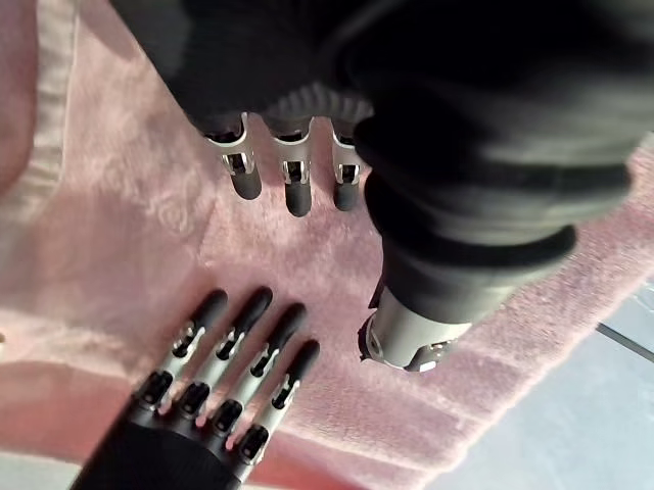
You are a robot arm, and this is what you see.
Of the two, pixel [144, 96] and pixel [422, 258], the one nearest the camera is pixel [422, 258].
When pixel [18, 93] and pixel [610, 452] are compared by camera distance, the farther is pixel [610, 452].
In this image, the depth of pixel [320, 113] is roughly 7.8 cm.
